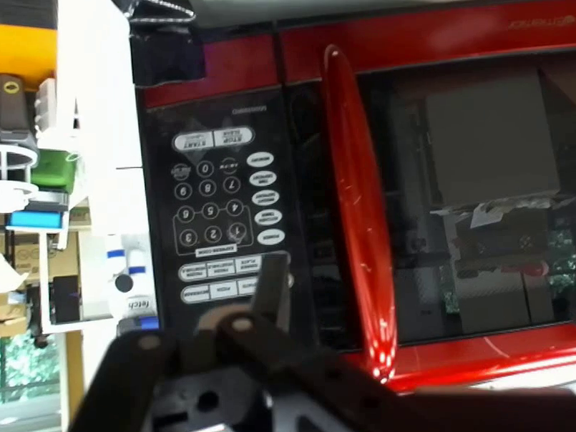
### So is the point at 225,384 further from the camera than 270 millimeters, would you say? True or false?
false

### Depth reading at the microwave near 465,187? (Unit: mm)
345 millimeters

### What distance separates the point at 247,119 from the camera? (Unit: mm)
347 millimeters

